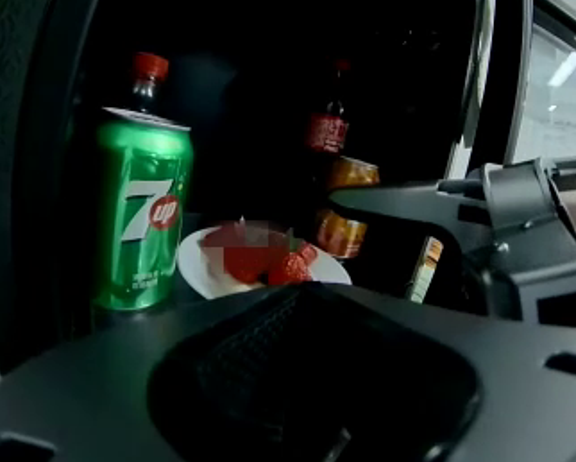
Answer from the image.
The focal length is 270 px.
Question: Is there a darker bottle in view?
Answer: Yes.

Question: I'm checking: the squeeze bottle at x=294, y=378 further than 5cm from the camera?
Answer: Not visible.

